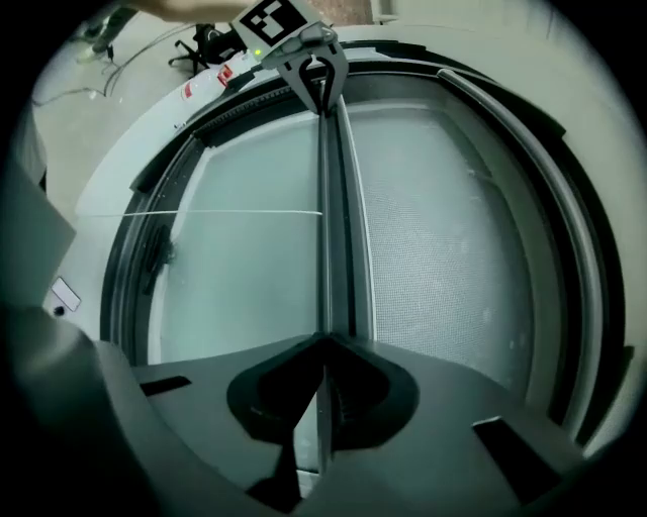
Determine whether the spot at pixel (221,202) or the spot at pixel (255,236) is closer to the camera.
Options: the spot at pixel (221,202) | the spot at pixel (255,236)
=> the spot at pixel (255,236)
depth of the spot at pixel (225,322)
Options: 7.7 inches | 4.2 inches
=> 7.7 inches
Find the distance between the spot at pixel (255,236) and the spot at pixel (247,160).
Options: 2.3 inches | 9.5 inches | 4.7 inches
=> 9.5 inches
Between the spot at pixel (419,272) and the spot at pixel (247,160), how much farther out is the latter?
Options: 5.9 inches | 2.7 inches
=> 5.9 inches
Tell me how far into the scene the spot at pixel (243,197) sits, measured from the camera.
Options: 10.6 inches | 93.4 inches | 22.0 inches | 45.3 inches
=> 10.6 inches
